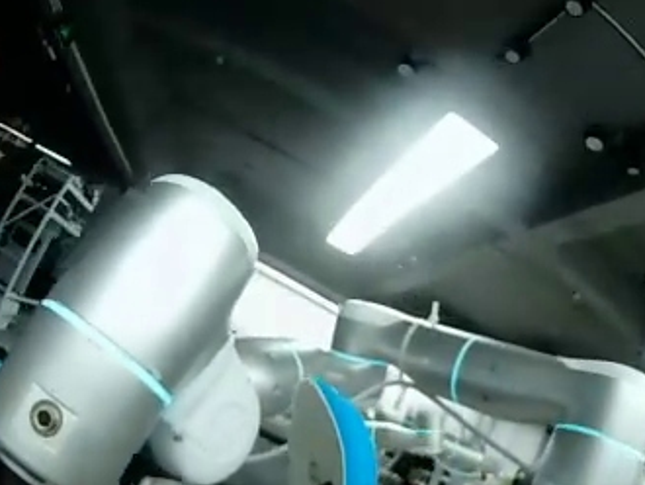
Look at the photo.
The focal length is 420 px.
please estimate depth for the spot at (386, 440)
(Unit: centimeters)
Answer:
129.7 cm
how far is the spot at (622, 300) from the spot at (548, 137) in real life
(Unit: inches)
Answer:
68.1 in
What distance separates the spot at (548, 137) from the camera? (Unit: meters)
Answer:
2.094 m
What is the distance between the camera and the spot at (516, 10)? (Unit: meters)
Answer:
1.583 m
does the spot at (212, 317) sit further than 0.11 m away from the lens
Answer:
yes
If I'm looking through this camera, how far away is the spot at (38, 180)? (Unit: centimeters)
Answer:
358.5 cm
